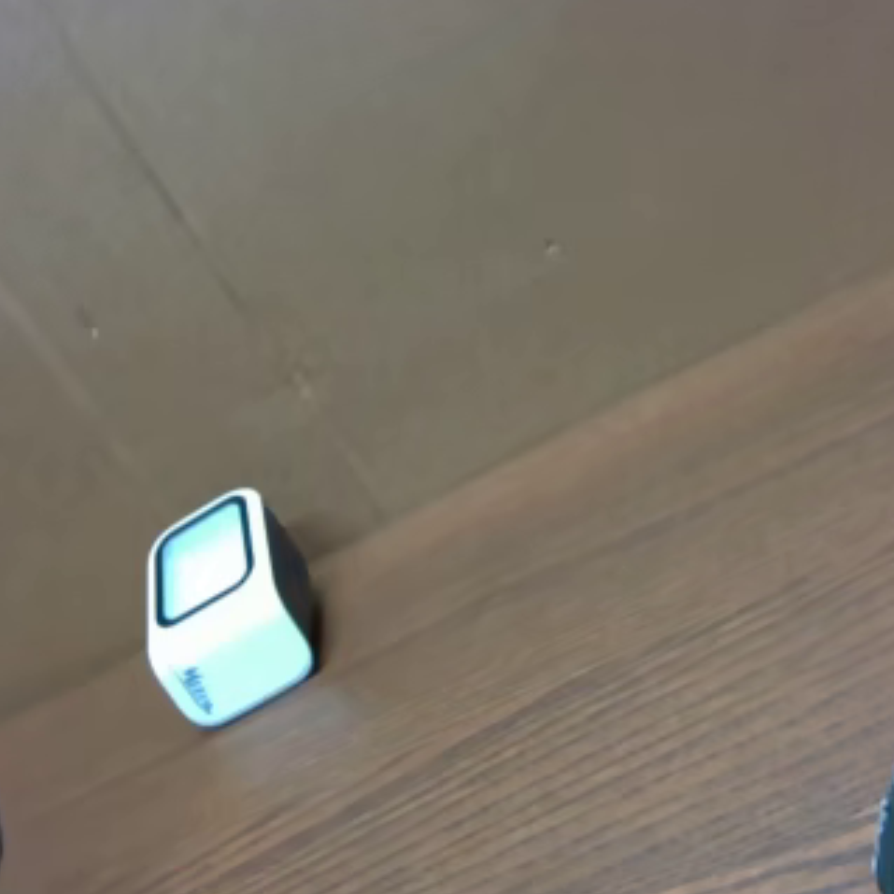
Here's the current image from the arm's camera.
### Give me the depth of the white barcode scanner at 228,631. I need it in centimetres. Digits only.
52.4

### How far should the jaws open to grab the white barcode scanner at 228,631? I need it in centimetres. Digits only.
10.9

